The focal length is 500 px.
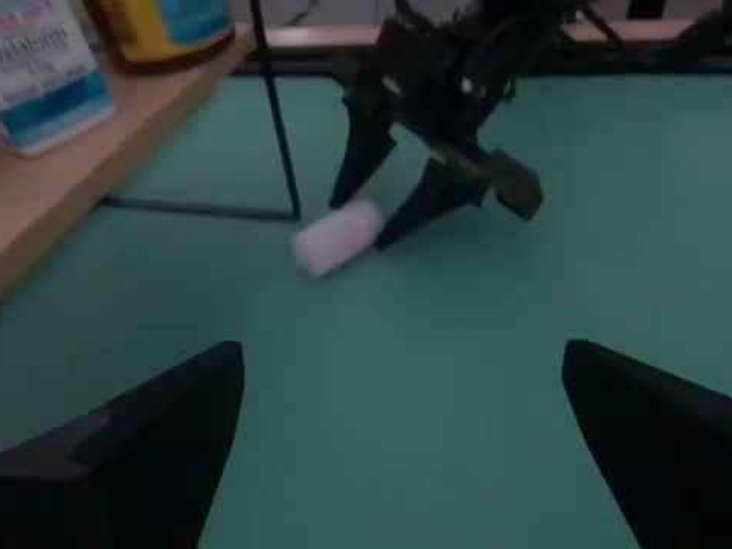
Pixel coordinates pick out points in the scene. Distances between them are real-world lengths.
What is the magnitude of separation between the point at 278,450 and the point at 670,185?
0.338m

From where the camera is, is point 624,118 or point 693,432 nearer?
point 693,432

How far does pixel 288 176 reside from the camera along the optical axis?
14.56 inches

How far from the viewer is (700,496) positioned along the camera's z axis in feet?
0.229

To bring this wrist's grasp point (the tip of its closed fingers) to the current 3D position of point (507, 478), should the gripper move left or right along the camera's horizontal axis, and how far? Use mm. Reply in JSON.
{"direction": "right", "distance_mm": 59}

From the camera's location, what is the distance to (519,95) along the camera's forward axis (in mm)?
494

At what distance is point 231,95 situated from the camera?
22.59 inches

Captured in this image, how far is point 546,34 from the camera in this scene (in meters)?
0.309

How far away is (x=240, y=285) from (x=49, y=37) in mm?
190

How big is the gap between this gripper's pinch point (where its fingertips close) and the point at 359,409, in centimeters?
17.2

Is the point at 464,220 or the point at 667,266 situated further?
the point at 464,220

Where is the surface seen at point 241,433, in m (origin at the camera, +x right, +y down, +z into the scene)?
(-0.068, 0.088, 0.269)

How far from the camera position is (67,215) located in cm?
18.7

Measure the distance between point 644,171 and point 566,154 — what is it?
0.198 ft

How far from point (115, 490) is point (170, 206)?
40.0cm

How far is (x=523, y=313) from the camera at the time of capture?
0.998 ft

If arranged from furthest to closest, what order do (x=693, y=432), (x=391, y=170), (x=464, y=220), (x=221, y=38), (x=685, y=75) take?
1. (x=685, y=75)
2. (x=391, y=170)
3. (x=464, y=220)
4. (x=221, y=38)
5. (x=693, y=432)

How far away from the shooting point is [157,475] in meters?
0.071

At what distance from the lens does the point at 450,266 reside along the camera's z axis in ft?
1.114

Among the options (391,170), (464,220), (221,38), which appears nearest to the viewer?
(221,38)

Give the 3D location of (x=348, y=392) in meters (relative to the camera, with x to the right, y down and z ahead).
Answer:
(-0.010, 0.067, 0.280)

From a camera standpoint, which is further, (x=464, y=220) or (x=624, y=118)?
(x=624, y=118)

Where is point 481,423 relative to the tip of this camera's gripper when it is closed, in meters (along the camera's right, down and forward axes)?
(0.051, 0.058, 0.148)

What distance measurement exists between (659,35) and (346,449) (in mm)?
553

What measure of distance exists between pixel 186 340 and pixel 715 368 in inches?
12.20

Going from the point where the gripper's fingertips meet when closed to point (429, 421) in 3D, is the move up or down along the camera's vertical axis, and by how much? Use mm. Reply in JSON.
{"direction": "down", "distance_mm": 58}

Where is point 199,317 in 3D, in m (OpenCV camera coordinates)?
(-0.113, 0.030, 0.333)
